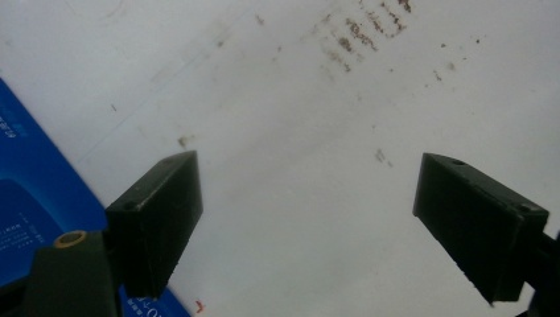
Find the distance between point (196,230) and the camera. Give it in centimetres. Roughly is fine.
22cm.
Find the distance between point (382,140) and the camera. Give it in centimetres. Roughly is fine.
20cm.
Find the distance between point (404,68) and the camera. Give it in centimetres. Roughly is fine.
19cm.
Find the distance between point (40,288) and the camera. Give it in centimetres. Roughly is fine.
5cm.
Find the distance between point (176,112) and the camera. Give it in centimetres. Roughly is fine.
21cm.
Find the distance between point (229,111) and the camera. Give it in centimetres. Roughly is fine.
21cm.
